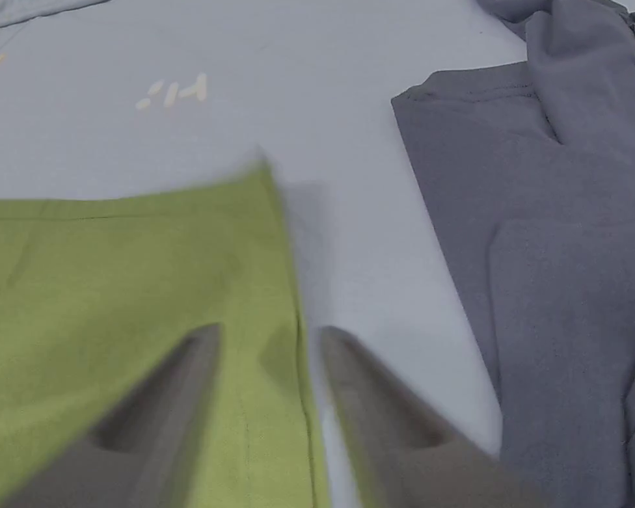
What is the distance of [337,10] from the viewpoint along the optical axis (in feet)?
0.741

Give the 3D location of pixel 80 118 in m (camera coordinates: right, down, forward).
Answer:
(-0.165, -0.087, 0.185)

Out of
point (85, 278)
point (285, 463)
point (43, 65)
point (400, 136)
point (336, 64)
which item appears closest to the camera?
point (285, 463)

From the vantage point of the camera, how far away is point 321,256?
0.143 meters

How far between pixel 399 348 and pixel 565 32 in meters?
0.218

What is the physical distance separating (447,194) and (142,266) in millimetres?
141

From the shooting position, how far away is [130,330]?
0.424 ft

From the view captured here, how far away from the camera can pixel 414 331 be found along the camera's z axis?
12.9 cm

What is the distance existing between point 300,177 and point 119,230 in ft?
0.305

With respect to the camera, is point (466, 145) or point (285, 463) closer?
point (285, 463)

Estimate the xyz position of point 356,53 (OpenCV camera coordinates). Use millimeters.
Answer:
(30, -131, 199)

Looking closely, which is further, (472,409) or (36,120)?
(36,120)

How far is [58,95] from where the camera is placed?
0.198 m

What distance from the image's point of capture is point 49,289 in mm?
134

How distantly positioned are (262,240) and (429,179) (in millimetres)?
81

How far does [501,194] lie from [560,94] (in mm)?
80

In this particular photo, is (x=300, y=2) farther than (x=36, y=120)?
Yes

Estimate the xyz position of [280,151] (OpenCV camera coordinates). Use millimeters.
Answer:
(-18, -52, 166)

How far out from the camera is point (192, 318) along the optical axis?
5.21 inches

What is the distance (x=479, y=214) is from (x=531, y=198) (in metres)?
0.026

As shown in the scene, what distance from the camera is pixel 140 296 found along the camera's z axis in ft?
0.444

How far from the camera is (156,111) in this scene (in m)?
0.183

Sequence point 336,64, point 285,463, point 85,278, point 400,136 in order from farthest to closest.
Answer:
point 336,64, point 400,136, point 85,278, point 285,463
